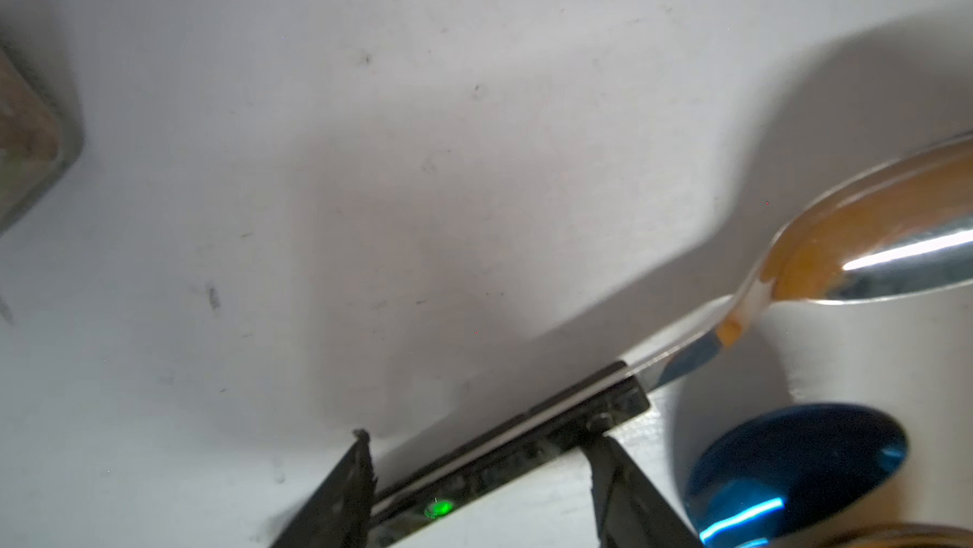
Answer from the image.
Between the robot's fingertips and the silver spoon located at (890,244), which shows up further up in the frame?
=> the silver spoon located at (890,244)
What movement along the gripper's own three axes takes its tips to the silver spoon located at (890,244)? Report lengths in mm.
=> 92 to the right, 52 up and 10 forward
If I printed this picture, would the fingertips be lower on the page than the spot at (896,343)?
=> yes
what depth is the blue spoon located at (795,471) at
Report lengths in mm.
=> 81
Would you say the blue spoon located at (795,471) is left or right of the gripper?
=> right
